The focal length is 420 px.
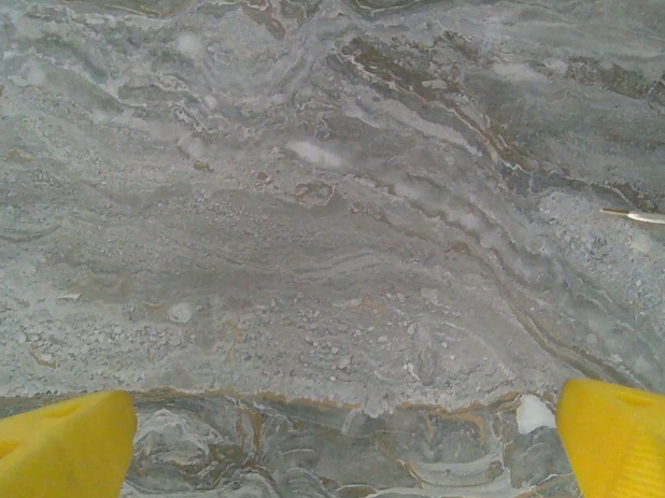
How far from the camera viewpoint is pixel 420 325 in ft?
0.706

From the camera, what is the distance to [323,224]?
23.0 centimetres

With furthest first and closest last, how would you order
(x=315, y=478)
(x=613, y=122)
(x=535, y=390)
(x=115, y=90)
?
(x=613, y=122) → (x=115, y=90) → (x=535, y=390) → (x=315, y=478)

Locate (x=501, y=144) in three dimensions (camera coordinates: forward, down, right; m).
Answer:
(0.262, -0.065, 0.106)

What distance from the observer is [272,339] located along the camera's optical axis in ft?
0.674

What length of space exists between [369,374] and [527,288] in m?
0.100

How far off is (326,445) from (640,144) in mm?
272

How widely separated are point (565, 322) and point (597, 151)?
12.1 centimetres

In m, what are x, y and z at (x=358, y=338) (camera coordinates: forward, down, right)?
(0.210, 0.044, 0.013)

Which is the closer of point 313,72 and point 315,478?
point 315,478

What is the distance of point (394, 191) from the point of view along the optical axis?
9.53 inches

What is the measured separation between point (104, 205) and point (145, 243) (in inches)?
1.24

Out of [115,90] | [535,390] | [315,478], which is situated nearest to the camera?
[315,478]

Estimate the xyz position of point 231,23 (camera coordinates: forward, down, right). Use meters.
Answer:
(0.276, -0.149, -0.066)

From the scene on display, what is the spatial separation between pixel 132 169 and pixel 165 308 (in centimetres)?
8.2

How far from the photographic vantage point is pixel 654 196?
0.852 ft

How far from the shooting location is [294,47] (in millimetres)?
274

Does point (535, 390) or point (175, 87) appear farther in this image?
point (175, 87)

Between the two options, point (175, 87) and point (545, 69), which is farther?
point (545, 69)

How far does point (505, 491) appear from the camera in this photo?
191mm

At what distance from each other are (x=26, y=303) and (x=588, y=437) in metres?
0.229

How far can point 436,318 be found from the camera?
217mm

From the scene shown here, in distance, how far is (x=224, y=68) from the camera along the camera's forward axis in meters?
0.262
